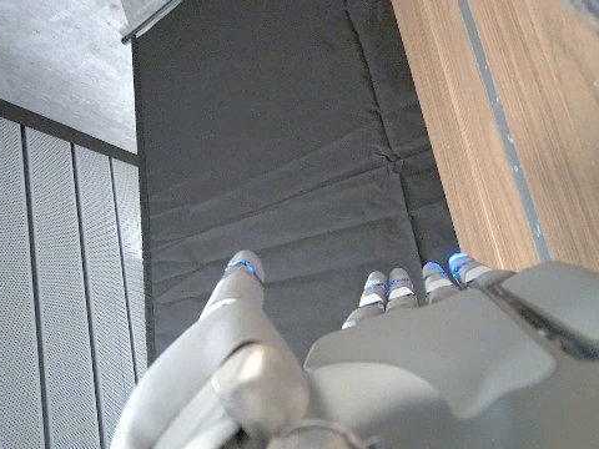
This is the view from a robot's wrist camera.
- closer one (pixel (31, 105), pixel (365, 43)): pixel (365, 43)
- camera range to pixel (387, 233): 59.4 centimetres
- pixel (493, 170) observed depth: 27.2 centimetres
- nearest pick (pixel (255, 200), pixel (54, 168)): pixel (255, 200)
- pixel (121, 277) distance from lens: 156.7 centimetres
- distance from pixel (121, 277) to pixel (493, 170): 176.2 centimetres
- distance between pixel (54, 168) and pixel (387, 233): 162.6 centimetres
